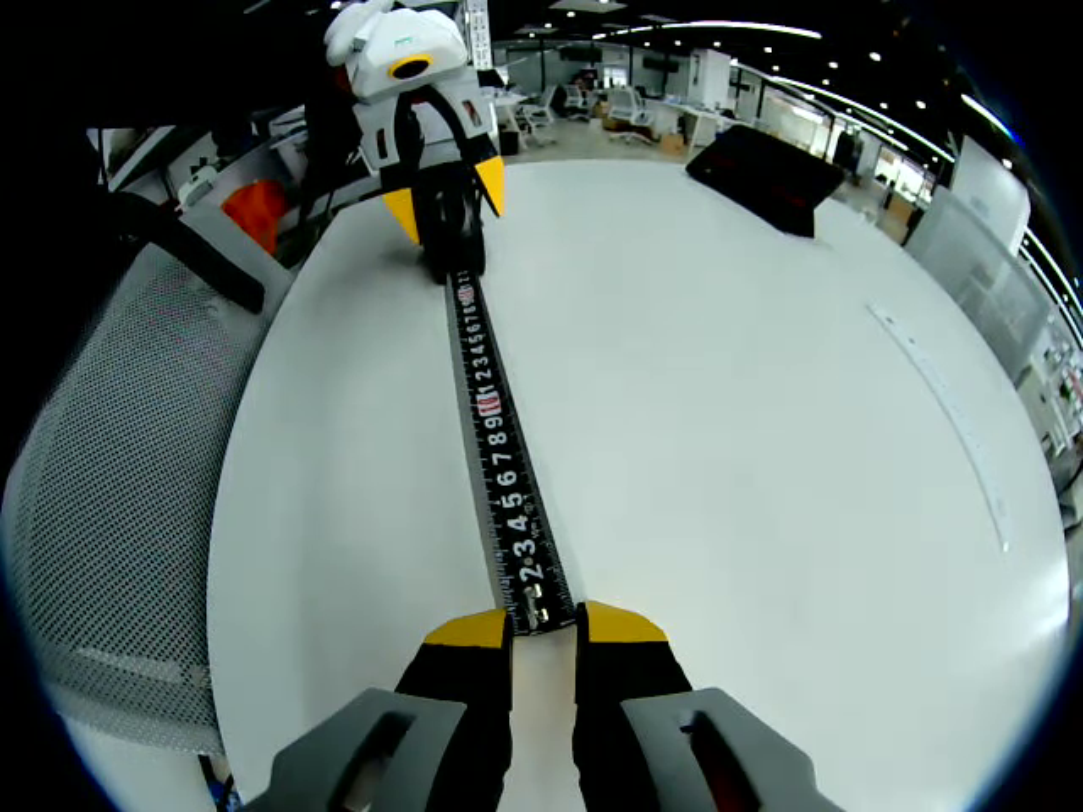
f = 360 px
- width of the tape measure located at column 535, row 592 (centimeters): 3
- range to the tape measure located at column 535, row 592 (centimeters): 12
